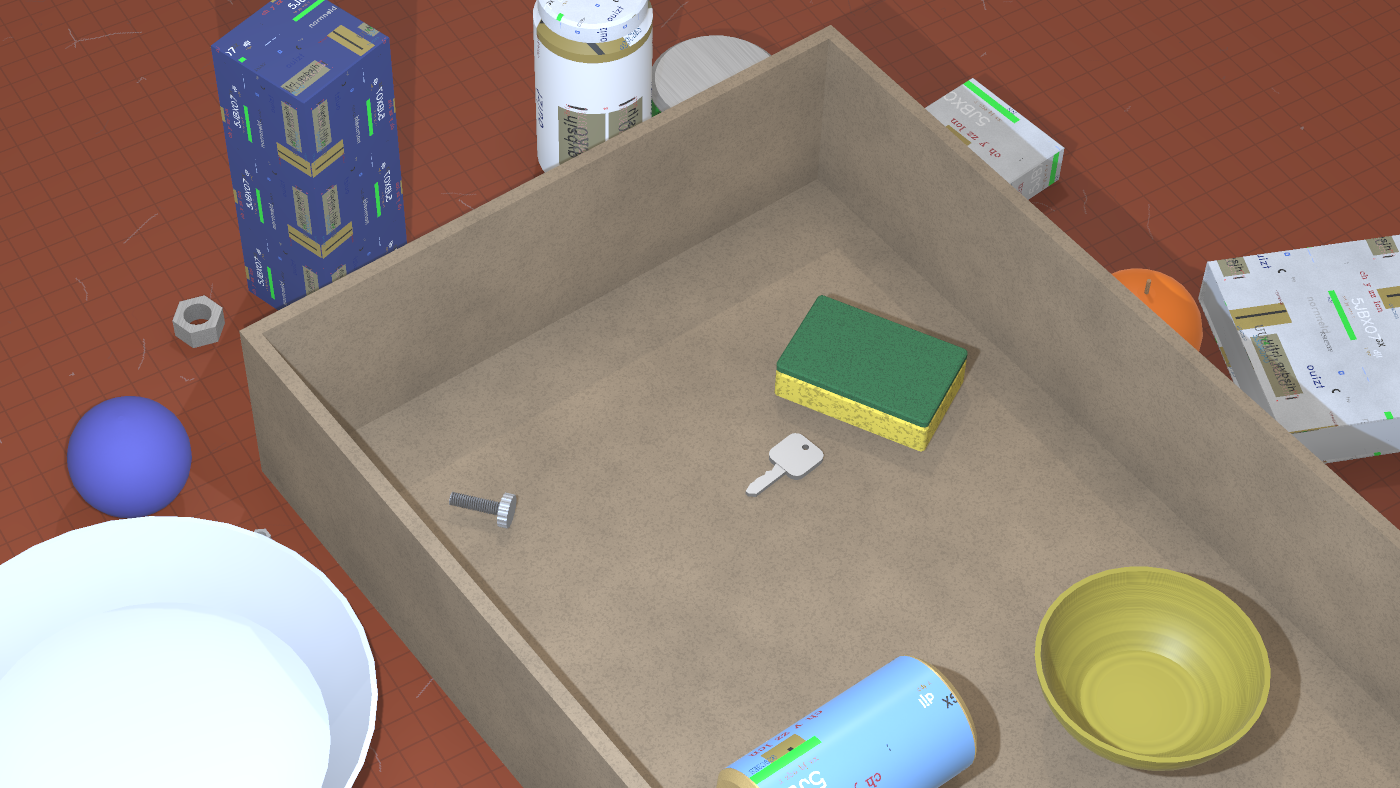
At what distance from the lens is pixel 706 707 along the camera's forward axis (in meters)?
1.46

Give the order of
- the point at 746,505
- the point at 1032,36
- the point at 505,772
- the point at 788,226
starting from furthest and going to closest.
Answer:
the point at 1032,36, the point at 788,226, the point at 746,505, the point at 505,772

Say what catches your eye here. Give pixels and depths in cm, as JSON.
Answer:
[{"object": "bolt", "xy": [488, 506], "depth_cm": 152.0}, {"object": "key", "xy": [788, 462], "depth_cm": 155.5}]

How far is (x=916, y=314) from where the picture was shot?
64.26 inches

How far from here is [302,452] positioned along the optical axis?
4.817ft

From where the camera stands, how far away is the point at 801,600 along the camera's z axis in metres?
1.50

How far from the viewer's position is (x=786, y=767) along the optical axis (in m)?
1.36

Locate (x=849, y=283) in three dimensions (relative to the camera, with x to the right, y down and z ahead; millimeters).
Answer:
(89, -66, 1647)

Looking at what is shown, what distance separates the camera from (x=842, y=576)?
59.47 inches

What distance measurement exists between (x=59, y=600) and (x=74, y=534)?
0.04 meters

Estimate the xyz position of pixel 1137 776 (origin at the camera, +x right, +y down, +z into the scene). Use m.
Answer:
(0.226, 0.198, 1.434)

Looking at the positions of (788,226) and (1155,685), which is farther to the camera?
(788,226)

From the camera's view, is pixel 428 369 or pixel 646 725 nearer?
pixel 646 725

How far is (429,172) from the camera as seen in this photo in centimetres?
170.1

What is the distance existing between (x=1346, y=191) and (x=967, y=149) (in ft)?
0.96

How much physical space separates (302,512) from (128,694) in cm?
14.2

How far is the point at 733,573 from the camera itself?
59.46 inches

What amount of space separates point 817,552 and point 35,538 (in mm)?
428
